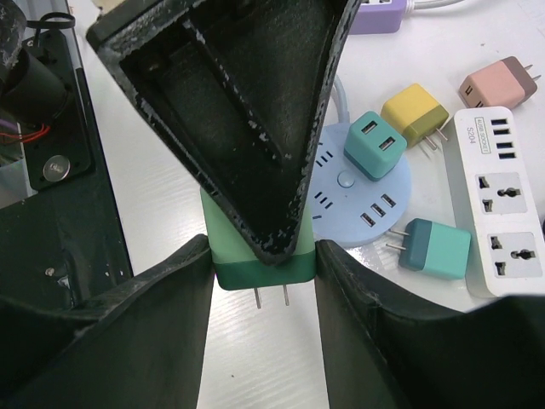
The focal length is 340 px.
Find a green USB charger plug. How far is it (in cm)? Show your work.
Position in the image: (434, 249)
Edges: (422, 272), (436, 223)
Span in the image = sqrt((436 - 422)^2 + (272 - 223)^2) = 51 px
Actual span ≈ 4.0 cm
Depth = focal length * actual span / span in the image = 340 * 4.0 / 51 = 26.7 cm
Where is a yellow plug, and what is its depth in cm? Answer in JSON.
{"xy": [413, 112], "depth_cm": 29.4}
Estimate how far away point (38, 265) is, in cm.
32.9
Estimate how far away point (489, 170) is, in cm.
27.0
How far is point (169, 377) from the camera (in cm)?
8.0
